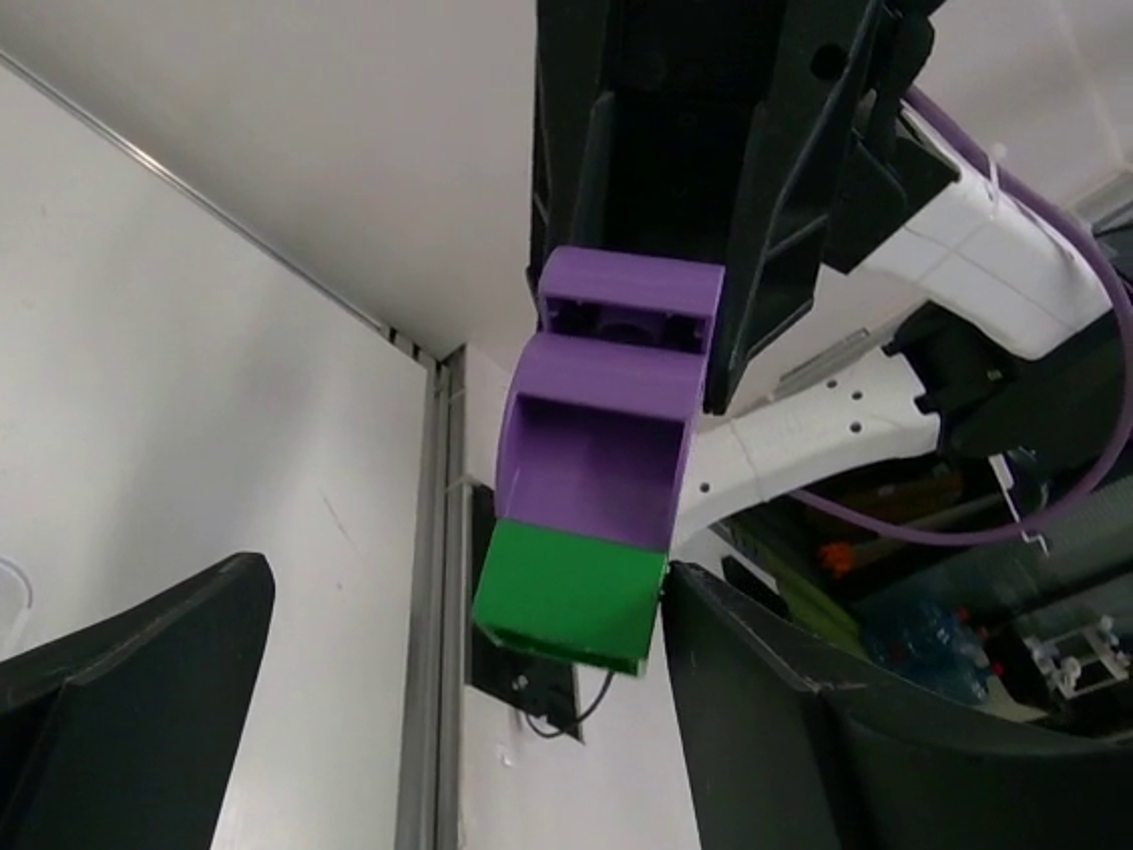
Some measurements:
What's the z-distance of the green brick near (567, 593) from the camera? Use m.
Roughly 0.138 metres from the viewpoint.
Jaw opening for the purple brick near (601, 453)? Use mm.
I'd estimate 31 millimetres.
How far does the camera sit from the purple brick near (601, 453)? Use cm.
It's about 14.1 centimetres away.
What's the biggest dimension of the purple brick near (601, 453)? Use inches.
I make the purple brick near (601, 453) about 2.0 inches.
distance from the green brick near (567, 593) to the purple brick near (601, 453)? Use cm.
The distance is about 2.6 centimetres.
